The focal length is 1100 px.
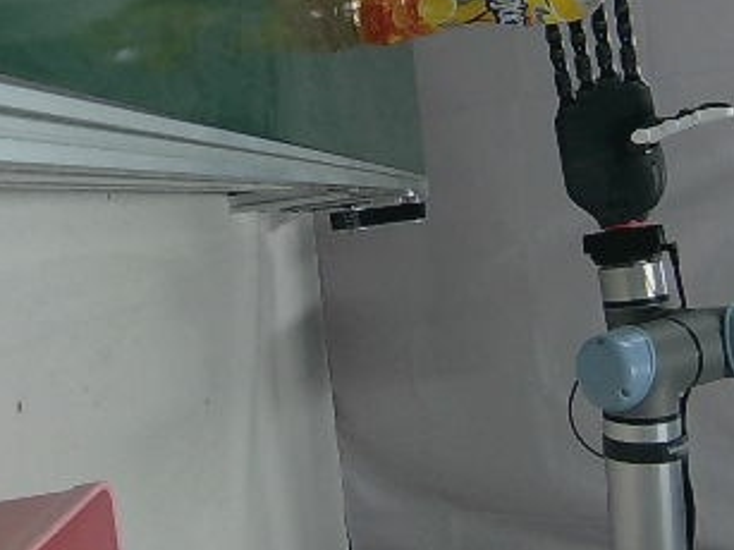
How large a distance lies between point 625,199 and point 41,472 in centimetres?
75.8

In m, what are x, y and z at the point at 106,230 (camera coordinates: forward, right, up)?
(0.840, -0.200, 0.034)

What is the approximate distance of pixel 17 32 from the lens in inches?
10.36

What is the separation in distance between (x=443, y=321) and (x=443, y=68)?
0.37 m

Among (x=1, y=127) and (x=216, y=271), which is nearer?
(x=1, y=127)

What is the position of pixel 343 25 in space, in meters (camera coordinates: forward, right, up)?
(0.806, -0.018, 0.185)

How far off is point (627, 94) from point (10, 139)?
1.06 meters

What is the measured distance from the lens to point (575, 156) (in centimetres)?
126.0

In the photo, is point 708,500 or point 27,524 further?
point 708,500

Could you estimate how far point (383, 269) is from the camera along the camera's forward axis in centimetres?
163.0

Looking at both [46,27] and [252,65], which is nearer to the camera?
[46,27]

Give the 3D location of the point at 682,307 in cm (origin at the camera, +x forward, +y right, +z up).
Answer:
(125.9, 35.6, -3.6)

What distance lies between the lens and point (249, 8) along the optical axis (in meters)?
0.51

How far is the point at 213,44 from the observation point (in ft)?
1.44

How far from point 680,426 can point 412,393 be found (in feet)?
1.90

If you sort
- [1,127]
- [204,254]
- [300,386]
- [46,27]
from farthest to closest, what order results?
[300,386]
[204,254]
[46,27]
[1,127]

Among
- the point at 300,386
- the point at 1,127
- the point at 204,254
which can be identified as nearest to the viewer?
the point at 1,127

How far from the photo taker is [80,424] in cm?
76.6

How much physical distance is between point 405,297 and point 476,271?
113mm

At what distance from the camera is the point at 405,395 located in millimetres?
1646

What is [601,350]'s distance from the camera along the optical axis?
1.10m

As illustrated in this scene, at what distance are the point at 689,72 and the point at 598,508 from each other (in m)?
0.63

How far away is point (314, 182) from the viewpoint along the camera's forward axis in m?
0.63
